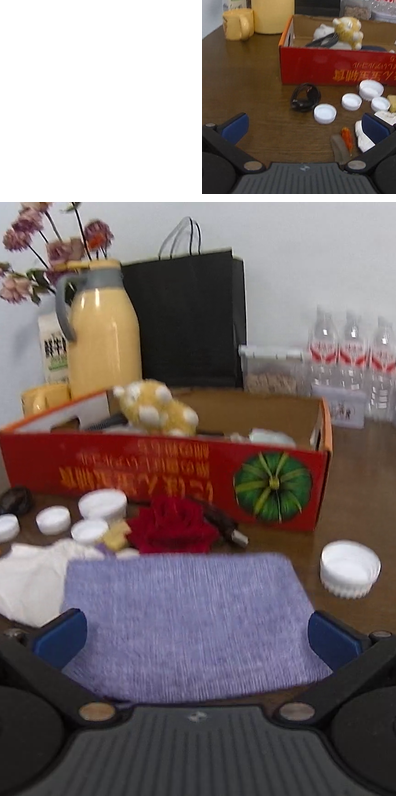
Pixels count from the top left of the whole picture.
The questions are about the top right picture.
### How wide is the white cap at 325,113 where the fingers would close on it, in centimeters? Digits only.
3.1

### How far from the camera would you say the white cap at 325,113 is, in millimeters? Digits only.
230

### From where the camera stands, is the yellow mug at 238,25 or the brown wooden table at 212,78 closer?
brown wooden table

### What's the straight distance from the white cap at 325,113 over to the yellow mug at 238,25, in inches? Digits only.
14.3

